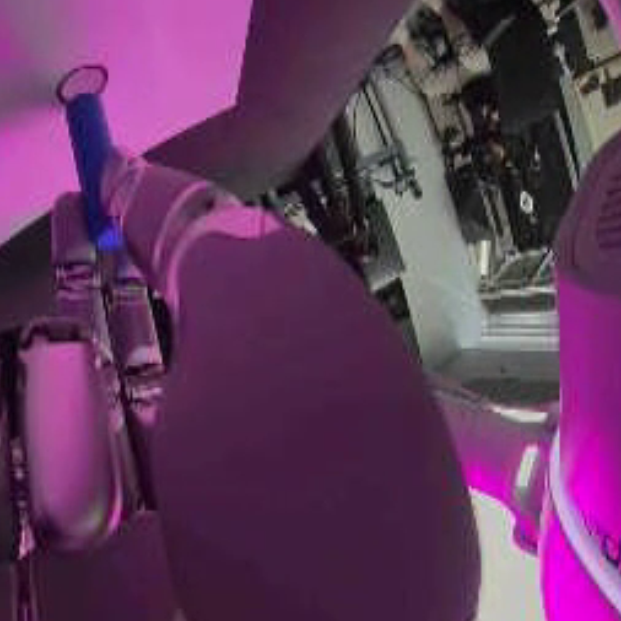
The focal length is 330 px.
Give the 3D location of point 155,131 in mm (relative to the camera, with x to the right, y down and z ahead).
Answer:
(-91, -92, 179)

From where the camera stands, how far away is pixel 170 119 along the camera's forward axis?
0.178 meters

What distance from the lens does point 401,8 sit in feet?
0.687

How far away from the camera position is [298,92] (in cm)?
26.7

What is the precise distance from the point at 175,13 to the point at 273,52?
0.093 metres

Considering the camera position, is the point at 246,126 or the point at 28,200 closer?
the point at 28,200

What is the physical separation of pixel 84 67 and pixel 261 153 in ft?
0.966

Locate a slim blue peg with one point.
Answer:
[87,165]

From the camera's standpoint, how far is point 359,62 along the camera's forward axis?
270 millimetres

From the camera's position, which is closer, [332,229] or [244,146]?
[244,146]

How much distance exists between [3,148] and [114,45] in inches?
2.40

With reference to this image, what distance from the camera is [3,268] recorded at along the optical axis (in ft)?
0.647

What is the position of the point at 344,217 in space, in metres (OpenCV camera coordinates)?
(0.066, -0.134, 0.608)

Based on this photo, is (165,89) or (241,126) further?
(241,126)

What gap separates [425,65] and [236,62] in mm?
2715

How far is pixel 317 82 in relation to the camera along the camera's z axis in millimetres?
266

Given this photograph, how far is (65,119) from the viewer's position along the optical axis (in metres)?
0.107

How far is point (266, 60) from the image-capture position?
0.188 m
